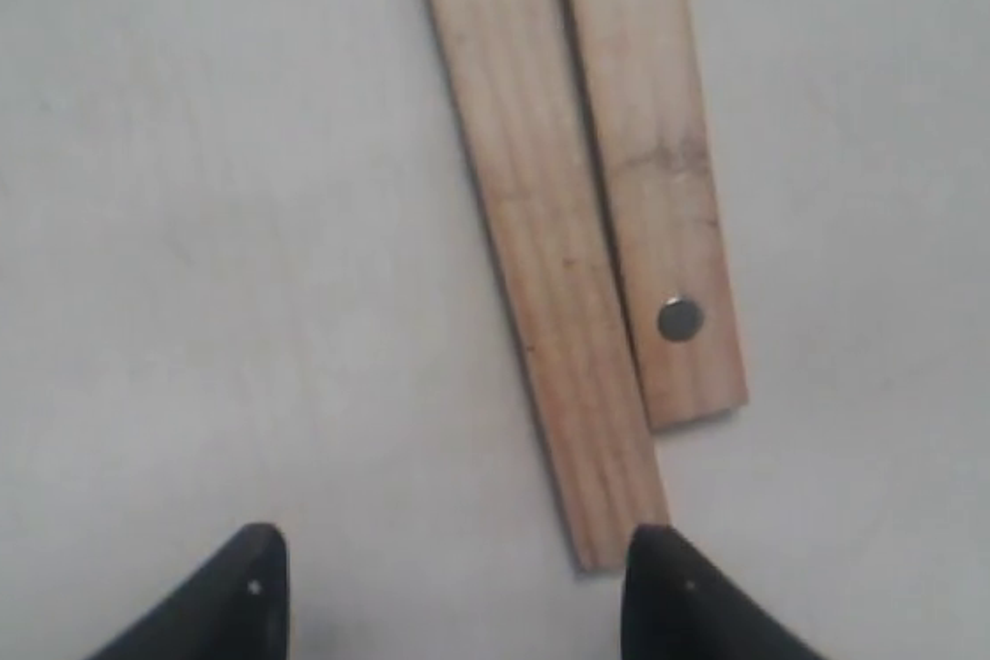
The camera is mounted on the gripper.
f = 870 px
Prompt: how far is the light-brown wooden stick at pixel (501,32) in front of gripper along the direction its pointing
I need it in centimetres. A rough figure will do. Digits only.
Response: 4

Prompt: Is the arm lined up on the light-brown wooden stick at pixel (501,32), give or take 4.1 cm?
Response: Nope.

